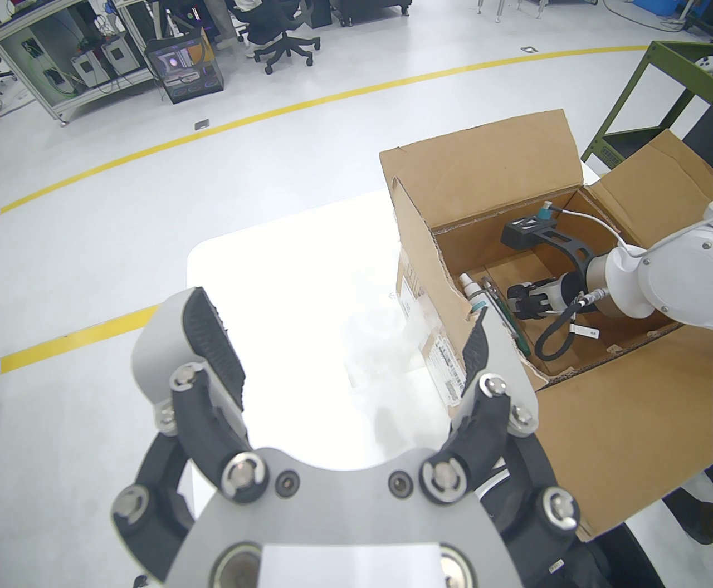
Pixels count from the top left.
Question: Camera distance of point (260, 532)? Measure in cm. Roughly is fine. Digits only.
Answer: 5

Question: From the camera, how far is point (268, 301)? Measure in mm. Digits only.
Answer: 538

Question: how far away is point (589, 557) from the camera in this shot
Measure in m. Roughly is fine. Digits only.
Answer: 0.30

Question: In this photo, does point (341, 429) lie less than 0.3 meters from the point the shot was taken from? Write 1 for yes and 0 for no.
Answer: 0

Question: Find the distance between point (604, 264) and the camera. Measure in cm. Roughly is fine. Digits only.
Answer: 28

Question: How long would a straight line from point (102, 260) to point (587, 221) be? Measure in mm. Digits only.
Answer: 2035

